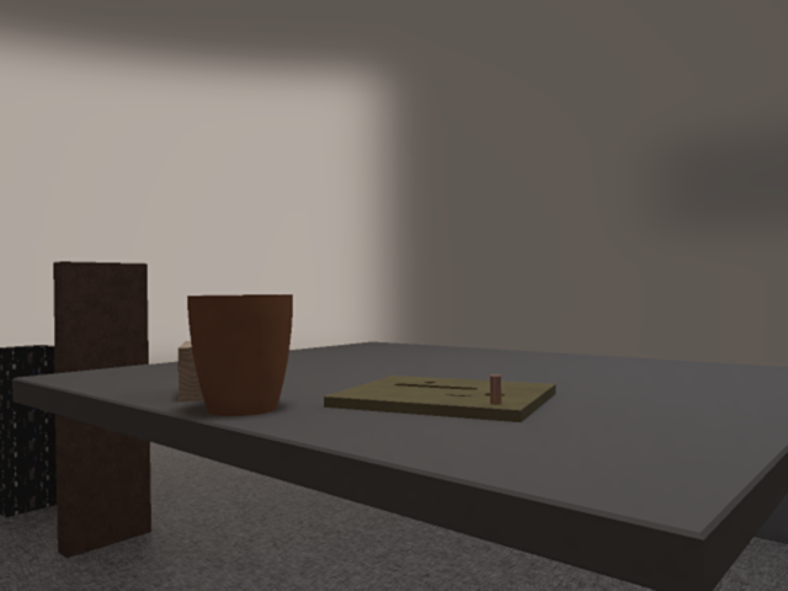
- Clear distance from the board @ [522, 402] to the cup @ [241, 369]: 3.7 centimetres
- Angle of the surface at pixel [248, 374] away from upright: 11 deg
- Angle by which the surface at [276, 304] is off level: 89 deg
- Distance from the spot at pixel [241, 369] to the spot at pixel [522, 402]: 23.1 centimetres
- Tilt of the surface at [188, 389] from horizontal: 90 deg
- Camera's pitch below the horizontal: 1 deg
